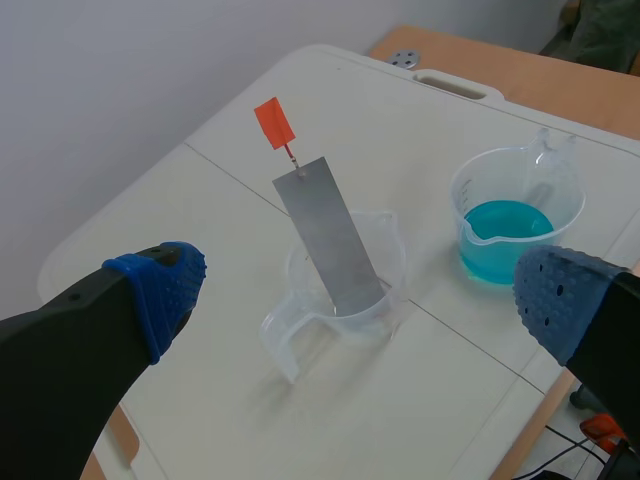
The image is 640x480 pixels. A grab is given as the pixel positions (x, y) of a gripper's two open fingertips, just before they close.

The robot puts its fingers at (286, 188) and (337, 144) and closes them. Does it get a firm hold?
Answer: No

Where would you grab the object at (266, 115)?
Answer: [[258, 159], [312, 135]]

